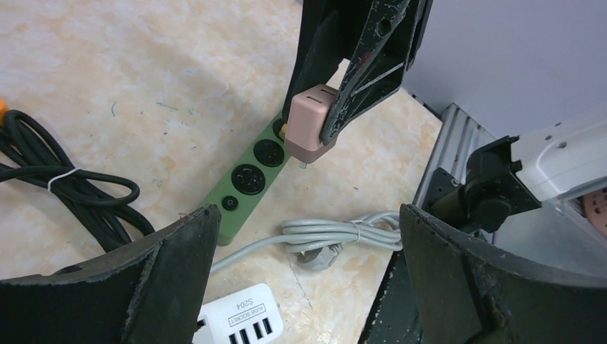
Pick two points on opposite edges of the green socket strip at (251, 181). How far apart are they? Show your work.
Real size ~ 4.2 cm
Edge pixels: (232, 167), (265, 191)
Size in pixels = sqrt((265 - 232)**2 + (191 - 167)**2) = 41 px
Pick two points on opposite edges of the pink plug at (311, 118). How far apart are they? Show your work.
Real size ~ 5.2 cm
Edge pixels: (311, 88), (311, 163)
Size in pixels = 163 - 88 = 75 px
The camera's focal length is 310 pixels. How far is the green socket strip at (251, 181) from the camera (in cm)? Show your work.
Distance = focal length * real size / size in pixels = 310 * 4.2 / 41 = 31.8 cm
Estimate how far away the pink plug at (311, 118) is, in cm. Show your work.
Distance = focal length * real size / size in pixels = 310 * 5.2 / 75 = 21.5 cm
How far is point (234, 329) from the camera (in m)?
0.251
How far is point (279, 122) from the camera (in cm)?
38.5
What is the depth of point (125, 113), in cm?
33.7
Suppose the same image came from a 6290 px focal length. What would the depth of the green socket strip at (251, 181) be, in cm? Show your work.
Distance = focal length * real size / size in pixels = 6290 * 4.2 / 41 = 644.3 cm
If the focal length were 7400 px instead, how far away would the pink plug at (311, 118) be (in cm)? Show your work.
Distance = focal length * real size / size in pixels = 7400 * 5.2 / 75 = 513.1 cm
